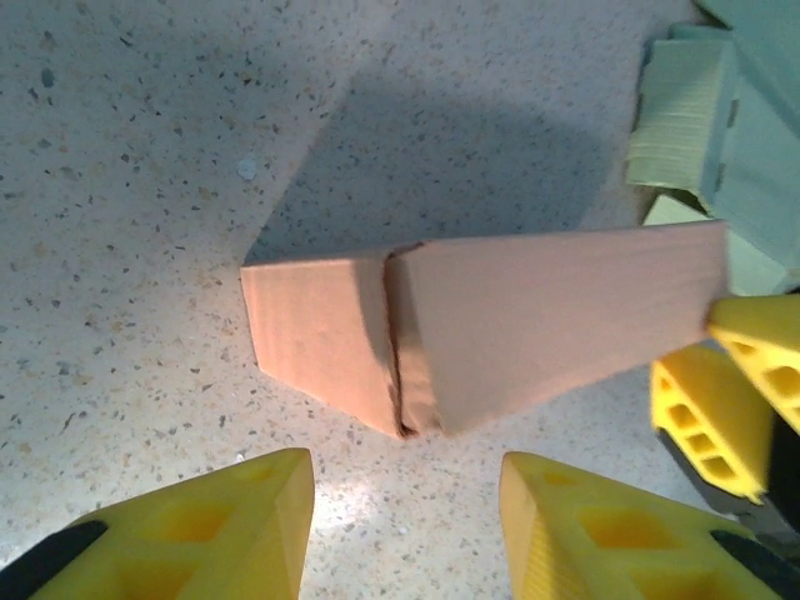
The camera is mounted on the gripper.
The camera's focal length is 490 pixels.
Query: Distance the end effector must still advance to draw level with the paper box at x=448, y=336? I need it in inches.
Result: Estimated 0.8 in.
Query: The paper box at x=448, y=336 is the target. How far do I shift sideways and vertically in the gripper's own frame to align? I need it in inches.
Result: Go 0.3 in right and 0.8 in up.
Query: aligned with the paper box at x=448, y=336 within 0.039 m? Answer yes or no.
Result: Yes.
